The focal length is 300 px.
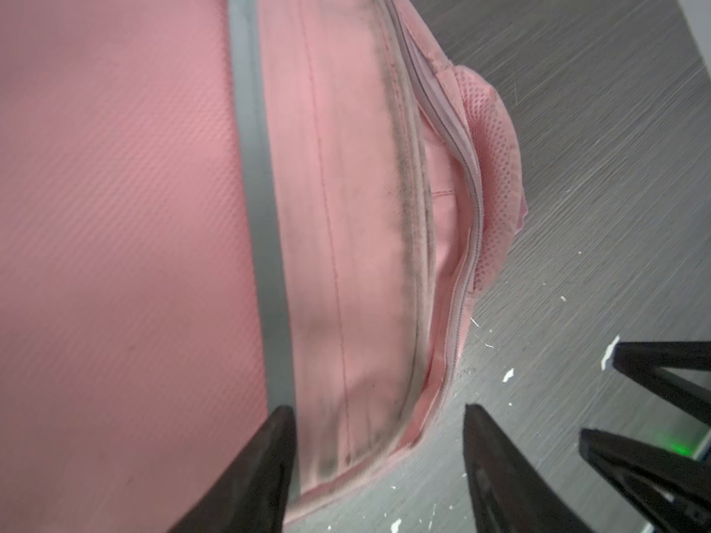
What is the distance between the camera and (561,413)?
253 millimetres

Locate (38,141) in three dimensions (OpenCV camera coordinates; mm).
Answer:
(-90, -33, 89)

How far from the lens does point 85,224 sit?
3.61 inches

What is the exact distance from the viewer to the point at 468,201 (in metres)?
0.14

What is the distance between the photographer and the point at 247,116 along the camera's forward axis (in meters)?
0.10

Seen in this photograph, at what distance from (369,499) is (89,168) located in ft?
0.78

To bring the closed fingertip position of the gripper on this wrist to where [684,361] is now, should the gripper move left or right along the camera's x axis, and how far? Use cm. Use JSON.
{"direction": "right", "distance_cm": 12.4}

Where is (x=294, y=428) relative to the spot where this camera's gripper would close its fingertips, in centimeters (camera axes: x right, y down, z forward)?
(-2.4, 0.1, 0.3)

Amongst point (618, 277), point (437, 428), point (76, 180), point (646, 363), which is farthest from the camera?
point (618, 277)

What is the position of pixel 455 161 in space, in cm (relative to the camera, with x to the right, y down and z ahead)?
(4.9, -4.8, 14.1)

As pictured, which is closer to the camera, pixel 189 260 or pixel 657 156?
pixel 189 260

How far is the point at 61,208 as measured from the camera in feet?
0.30

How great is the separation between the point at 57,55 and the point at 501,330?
27.8 cm

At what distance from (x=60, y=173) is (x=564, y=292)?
12.58 inches

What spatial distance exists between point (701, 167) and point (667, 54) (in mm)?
118

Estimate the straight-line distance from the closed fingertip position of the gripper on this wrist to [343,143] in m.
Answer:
0.09

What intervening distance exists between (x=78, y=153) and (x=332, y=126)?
0.07 metres

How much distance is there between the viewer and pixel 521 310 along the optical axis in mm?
245

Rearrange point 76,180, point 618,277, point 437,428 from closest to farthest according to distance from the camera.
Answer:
point 76,180
point 437,428
point 618,277

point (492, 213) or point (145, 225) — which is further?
point (492, 213)

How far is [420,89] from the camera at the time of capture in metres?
0.13

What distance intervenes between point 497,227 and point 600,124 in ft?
0.74

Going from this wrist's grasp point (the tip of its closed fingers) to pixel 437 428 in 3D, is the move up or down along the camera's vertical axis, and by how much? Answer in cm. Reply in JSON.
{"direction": "down", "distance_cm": 6.8}

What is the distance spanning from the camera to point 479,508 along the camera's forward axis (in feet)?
0.27

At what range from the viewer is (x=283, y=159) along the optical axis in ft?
0.33

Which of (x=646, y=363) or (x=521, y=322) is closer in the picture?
(x=646, y=363)

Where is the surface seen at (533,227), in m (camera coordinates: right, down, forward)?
(0.154, -0.032, 0.248)
